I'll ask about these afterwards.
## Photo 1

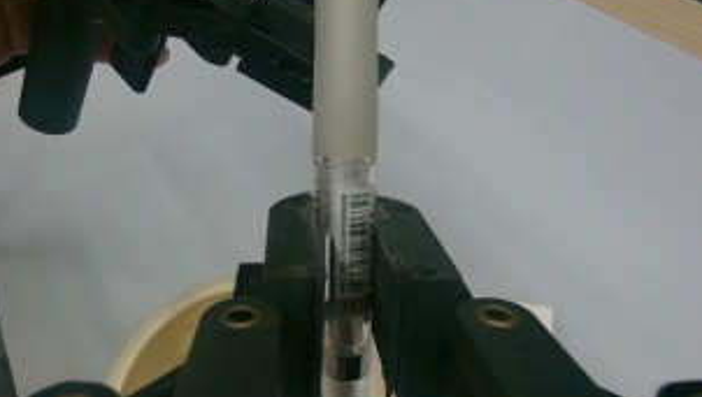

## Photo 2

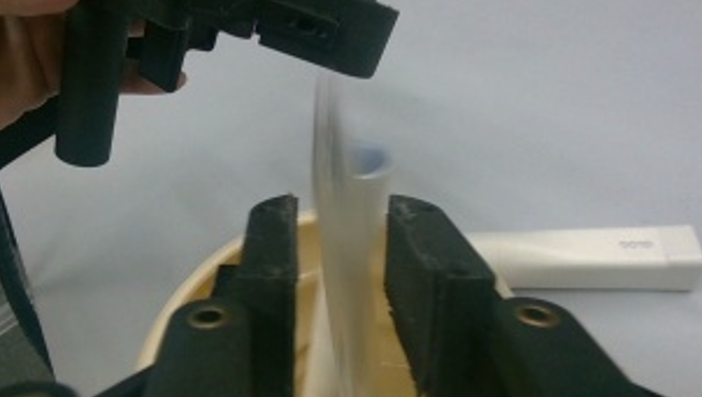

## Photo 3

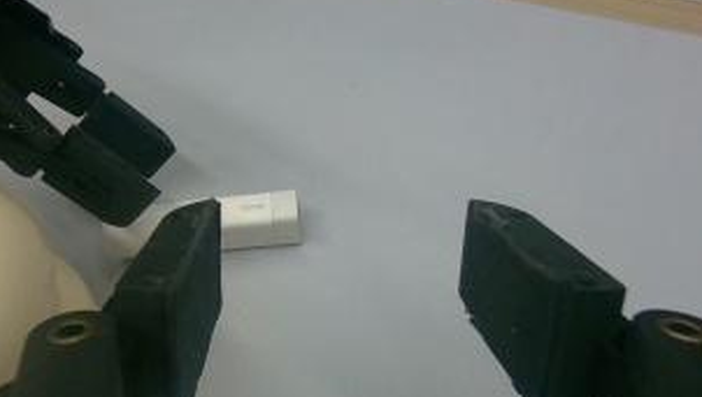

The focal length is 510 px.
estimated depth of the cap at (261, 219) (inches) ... 8.7
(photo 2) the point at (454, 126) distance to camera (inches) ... 12.1
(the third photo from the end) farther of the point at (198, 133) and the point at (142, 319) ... point at (198, 133)
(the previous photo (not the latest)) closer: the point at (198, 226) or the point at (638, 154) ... point at (638, 154)
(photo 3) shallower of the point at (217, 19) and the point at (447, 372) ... point at (447, 372)
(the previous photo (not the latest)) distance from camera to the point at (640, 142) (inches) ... 10.4
